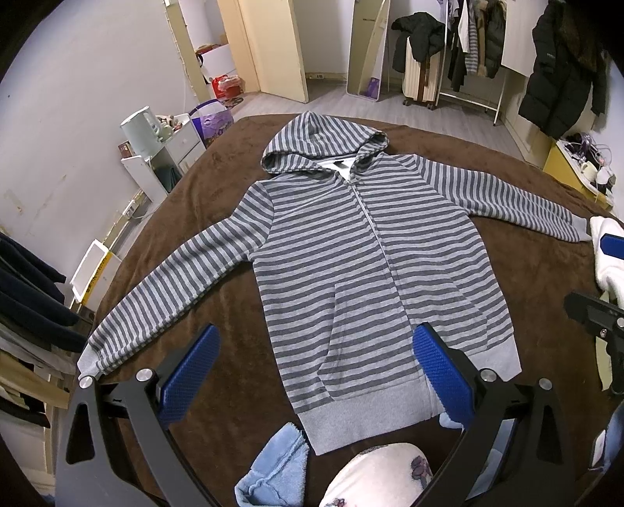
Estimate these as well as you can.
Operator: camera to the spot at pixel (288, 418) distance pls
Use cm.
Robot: 28.2
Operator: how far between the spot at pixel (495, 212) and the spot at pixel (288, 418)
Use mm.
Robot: 559
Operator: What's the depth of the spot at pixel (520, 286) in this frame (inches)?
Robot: 13.8
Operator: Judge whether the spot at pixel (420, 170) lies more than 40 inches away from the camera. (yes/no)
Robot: no
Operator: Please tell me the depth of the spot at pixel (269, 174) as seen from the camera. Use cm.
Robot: 53.5
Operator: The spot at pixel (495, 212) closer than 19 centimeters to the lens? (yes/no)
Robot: no
